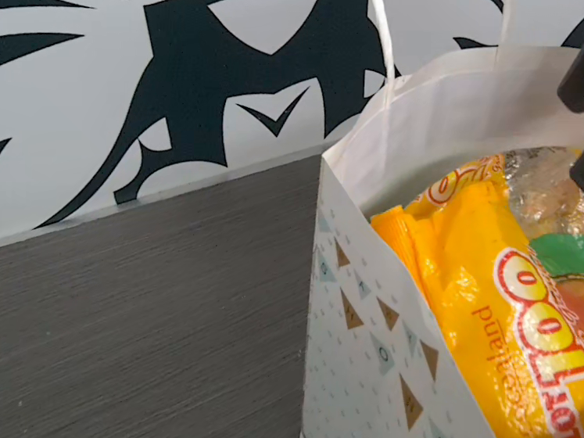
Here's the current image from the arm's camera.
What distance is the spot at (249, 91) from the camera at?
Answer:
The spot at (249, 91) sits about 574 mm away.
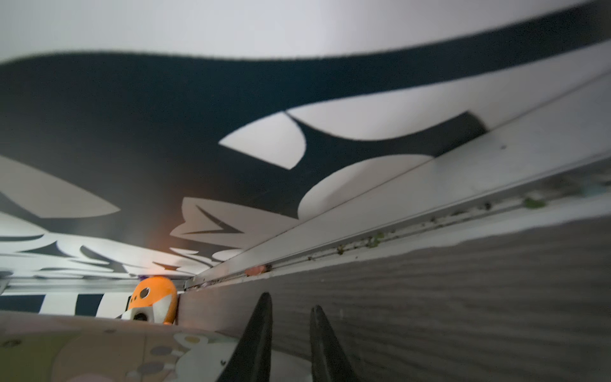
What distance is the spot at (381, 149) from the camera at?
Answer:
The spot at (381, 149) sits about 88 mm away.
